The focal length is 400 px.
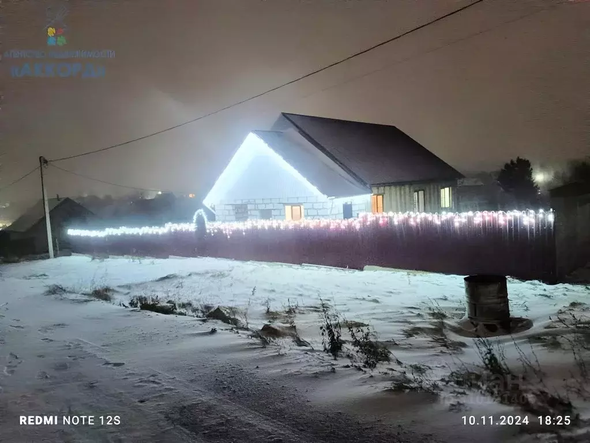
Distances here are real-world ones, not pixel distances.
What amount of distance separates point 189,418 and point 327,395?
4.64 ft

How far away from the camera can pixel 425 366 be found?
507 cm

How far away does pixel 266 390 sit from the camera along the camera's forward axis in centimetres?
441

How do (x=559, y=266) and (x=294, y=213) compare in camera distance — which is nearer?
(x=559, y=266)

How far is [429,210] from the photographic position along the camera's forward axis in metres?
23.7

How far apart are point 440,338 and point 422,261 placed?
7.04m

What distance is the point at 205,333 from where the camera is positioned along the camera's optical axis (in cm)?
677

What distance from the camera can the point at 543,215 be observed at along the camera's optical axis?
10609 millimetres

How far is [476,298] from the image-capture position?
23.0 ft

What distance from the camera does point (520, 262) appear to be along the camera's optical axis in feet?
36.3

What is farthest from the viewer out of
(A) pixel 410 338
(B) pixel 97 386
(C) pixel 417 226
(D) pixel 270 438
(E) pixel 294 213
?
(E) pixel 294 213

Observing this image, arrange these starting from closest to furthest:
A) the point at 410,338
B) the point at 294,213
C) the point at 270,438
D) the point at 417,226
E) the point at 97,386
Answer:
the point at 270,438
the point at 97,386
the point at 410,338
the point at 417,226
the point at 294,213

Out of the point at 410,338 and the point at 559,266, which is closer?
the point at 410,338

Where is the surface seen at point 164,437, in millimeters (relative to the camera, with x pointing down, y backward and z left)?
(1913, -3520, 1159)

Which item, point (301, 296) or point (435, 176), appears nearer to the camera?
point (301, 296)

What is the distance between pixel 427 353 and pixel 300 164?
15.1m

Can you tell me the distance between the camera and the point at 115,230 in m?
28.3

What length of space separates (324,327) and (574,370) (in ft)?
12.1

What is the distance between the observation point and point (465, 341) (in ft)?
20.5

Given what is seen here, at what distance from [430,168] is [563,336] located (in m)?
20.9

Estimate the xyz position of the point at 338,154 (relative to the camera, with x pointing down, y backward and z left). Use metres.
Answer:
(-3.54, -21.14, -2.30)

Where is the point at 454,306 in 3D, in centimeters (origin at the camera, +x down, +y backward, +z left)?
(182, -856, -343)

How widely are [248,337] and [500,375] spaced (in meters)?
3.64
